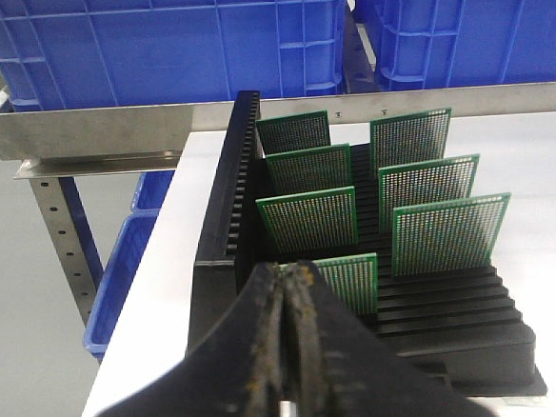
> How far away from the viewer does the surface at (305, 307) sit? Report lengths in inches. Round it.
4 inches.
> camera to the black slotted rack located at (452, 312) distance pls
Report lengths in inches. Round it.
11 inches.
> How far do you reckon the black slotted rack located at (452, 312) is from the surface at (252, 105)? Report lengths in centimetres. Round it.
23 centimetres.
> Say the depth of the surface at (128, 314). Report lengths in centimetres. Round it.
33 centimetres.
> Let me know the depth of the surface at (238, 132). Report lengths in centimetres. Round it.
35 centimetres.
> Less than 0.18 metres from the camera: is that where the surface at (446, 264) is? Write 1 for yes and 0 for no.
0
